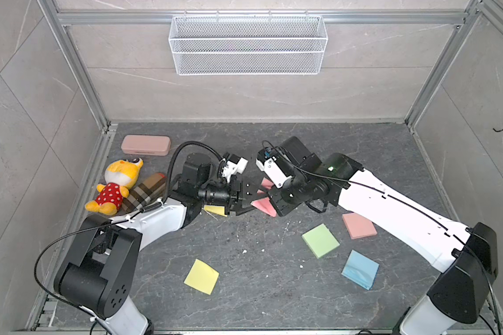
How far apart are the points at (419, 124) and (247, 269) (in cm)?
88.5
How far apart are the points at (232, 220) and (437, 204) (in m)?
0.649
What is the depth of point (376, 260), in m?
0.892
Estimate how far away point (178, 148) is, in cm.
77.9
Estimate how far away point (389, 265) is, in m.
0.888
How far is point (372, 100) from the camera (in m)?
1.200
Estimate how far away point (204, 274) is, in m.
0.877
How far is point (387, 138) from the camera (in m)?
1.193
